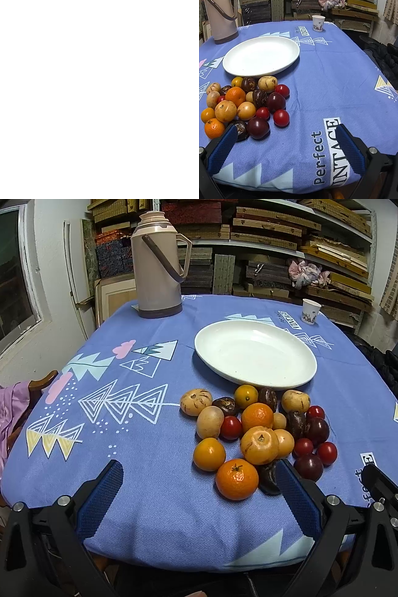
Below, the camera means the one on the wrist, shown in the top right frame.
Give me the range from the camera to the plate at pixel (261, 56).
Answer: Around 380 mm.
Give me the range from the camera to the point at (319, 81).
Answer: Around 305 mm.
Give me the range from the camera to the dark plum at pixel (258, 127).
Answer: Around 187 mm.
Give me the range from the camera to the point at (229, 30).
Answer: Around 483 mm.
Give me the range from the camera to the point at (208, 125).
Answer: Around 172 mm.
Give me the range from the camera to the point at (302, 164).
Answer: Around 172 mm.
